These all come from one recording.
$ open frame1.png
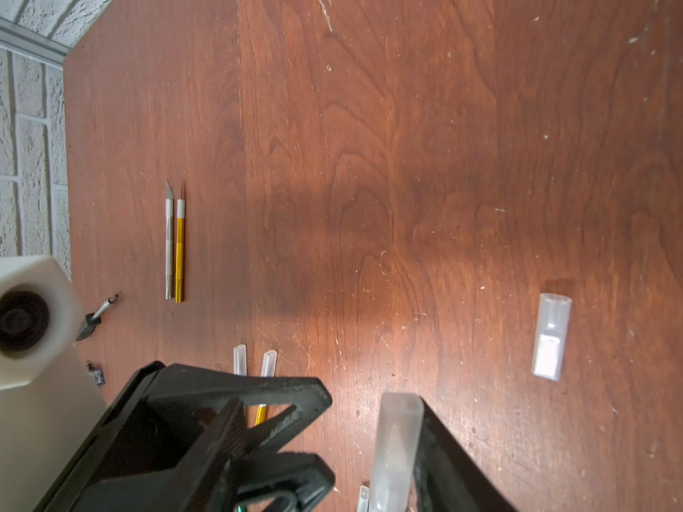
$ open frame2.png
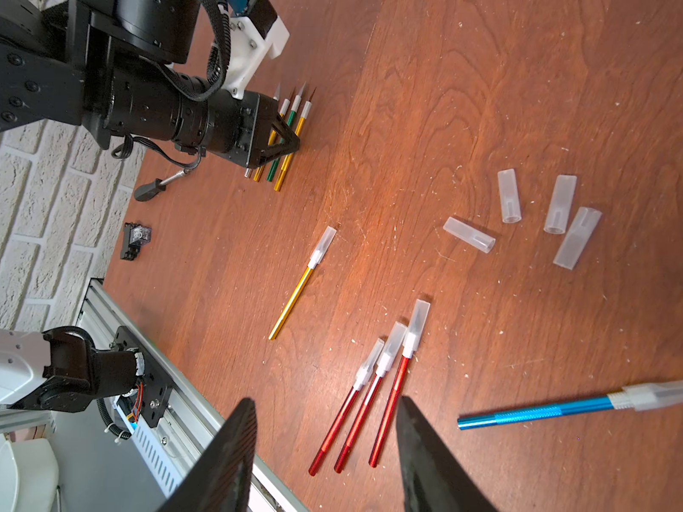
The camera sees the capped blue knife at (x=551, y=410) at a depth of 7.6 in.
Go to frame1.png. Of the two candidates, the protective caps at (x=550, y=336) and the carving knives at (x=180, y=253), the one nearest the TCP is the protective caps.
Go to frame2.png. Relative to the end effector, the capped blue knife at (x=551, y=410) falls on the right.
